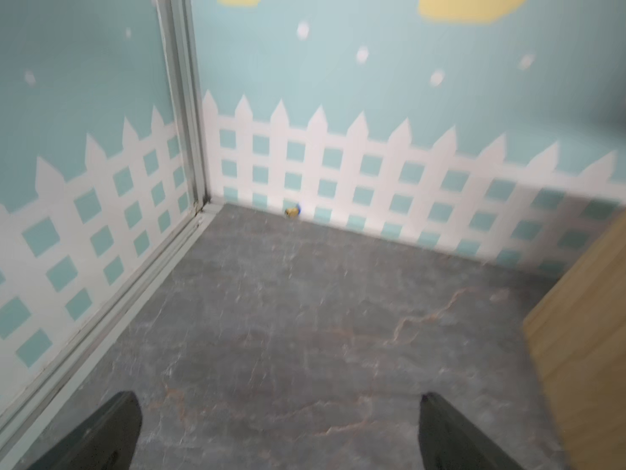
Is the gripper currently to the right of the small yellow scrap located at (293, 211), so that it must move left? No
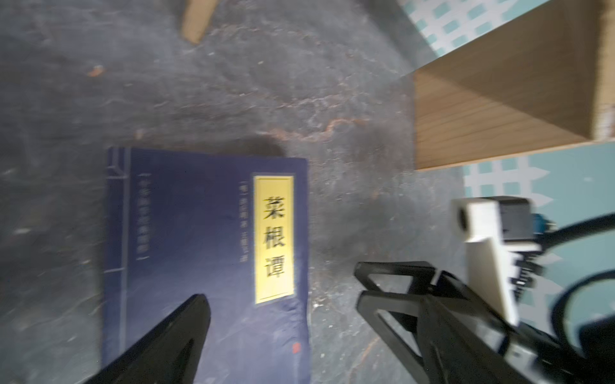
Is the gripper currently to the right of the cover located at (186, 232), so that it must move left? Yes
